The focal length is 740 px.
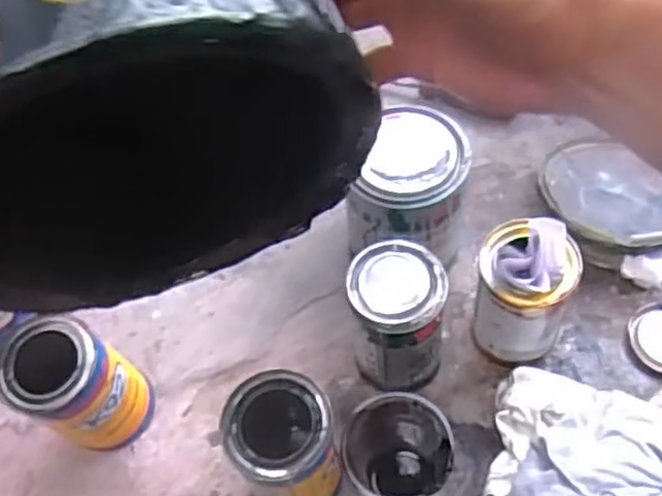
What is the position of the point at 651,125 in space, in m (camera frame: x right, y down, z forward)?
(0.109, -0.042, 0.246)

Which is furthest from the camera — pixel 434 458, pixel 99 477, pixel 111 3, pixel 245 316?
pixel 245 316

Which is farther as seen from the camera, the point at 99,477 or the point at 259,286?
the point at 259,286

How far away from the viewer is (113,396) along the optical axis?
562 mm

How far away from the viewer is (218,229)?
314mm

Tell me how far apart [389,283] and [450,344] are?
5.54 inches

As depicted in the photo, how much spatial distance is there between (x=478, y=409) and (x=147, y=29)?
1.624 ft

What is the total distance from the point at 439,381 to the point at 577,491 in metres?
0.171

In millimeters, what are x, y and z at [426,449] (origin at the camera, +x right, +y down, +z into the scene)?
(72, 152, 555)

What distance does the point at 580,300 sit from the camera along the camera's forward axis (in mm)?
650

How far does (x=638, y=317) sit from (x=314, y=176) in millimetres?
439

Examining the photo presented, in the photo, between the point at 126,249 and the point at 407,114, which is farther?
the point at 407,114

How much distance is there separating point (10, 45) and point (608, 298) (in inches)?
22.87

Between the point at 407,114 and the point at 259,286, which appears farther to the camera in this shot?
the point at 259,286

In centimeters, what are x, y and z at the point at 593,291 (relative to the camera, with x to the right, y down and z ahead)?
(23.5, 3.9, 65.3)

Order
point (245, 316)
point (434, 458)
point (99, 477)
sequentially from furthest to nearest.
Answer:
1. point (245, 316)
2. point (99, 477)
3. point (434, 458)

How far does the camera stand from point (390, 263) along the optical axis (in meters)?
0.536

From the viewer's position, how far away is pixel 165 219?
11.61 inches

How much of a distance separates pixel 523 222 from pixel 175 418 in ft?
1.084

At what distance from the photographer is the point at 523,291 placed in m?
0.526

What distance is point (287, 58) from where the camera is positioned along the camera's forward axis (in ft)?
0.707

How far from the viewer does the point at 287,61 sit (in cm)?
21.7

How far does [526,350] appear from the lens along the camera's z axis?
0.587 meters
